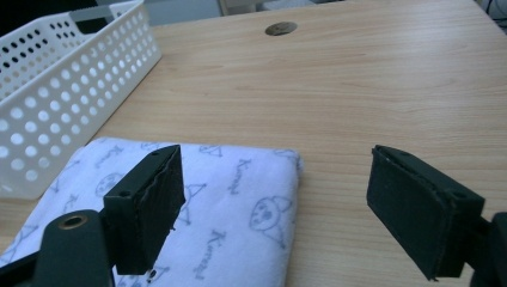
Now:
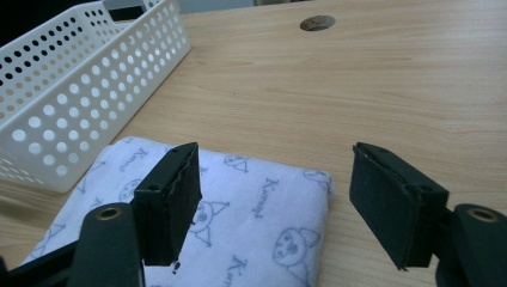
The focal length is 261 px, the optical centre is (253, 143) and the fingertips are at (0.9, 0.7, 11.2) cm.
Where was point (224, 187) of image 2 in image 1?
[200, 171]
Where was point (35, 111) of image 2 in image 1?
[2, 115]
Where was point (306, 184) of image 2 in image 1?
[277, 160]
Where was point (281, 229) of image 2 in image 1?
[256, 200]
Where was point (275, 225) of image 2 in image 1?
[250, 198]
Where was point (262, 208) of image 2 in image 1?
[237, 185]
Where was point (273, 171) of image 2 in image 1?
[245, 153]
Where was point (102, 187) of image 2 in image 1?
[77, 184]
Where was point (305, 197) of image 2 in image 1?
[276, 171]
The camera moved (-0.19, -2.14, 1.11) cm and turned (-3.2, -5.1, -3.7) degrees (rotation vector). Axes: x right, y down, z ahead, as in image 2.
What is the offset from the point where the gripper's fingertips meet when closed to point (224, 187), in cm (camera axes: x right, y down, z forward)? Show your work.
Match in image 1: (200, 171)
Lens distortion: small
Corrected for the turn = (200, 171) rotated by (3.2, 5.1, 3.7) degrees = (223, 153)
Shift in y = 153 − 187 = -34 px
Pixels from centre = 153 − 143 = 10 px
Depth = (focal length × move down − pixels from centre × move ahead) ÷ shift = (261 × (-2.14) − 10 × 1.11) ÷ (-34) = (-558.54 − 11.1) ÷ (-34) = -569.64 ÷ (-34) = 16.8 cm
Right of the camera = (x − centre x) × depth ÷ focal length = (224 − 253) × 16.8 ÷ 261 = -1.9 cm
Down from the camera = (y − centre y) × depth ÷ focal length = (187 − 143) × 16.8 ÷ 261 = 2.8 cm
Offset = (right, down, depth) − fingertips = (-1.9, 2.8, 16.8) − (0.9, 0.7, 11.2) = (-2.8, 2.1, 5.6) cm
Between the fingers? no
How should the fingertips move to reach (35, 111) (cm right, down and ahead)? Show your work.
Match in image 1: (2, 115)
Lens distortion: small
Corrected for the turn = (2, 115) rotated by (3.2, 5.1, 3.7) degrees = (44, 88)
Shift in y = 88 − 111 = -23 px
Pixels from centre = 88 − 143 = -55 px
Depth = (focal length × move down − pixels from centre × move ahead) ÷ shift = (261 × (-2.14) − (-55) × 1.11) ÷ (-23) = (-558.54 − (-61.05)) ÷ (-23) = -497.49 ÷ (-23) = 21.6 cm
Right of the camera ≈ -18.2 cm
Down from the camera ≈ -2.6 cm
Offset = (right, down, depth) − fingertips = (-18.2, -2.6, 21.6) − (0.9, 0.7, 11.2) = (-19.1, -3.3, 10.4) cm
Between the fingers? no
